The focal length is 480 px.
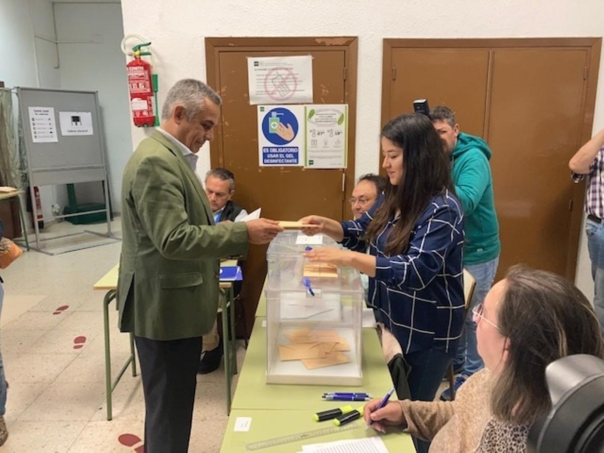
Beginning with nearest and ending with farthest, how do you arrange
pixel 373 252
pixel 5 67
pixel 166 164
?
pixel 166 164 → pixel 373 252 → pixel 5 67

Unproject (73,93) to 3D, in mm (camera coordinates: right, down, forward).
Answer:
(-2883, -1682, 6039)

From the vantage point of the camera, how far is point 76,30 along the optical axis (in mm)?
6945

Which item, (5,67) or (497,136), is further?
(5,67)

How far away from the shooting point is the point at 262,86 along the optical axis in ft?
9.91

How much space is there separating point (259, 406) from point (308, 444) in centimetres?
22

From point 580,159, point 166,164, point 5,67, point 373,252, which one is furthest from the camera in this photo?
point 5,67

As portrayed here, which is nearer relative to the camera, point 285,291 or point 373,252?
point 285,291

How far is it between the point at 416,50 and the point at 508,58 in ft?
1.85

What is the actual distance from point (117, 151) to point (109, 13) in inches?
77.3

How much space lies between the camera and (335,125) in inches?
121

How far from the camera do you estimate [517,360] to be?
84cm

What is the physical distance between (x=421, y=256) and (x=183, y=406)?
1.00 meters

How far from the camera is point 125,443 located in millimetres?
2301

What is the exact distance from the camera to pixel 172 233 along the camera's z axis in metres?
1.45

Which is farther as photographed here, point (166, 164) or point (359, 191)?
point (359, 191)

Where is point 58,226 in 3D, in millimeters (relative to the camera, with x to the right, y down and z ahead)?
(-3505, 4, 6871)

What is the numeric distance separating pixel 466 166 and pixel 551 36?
123 cm

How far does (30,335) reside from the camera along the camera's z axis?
3436mm

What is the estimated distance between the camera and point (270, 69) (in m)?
3.00

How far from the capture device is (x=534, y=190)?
3105 millimetres

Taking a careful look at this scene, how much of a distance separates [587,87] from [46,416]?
12.0 feet

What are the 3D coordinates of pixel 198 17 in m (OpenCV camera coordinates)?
(-0.64, -1.29, 2.95)
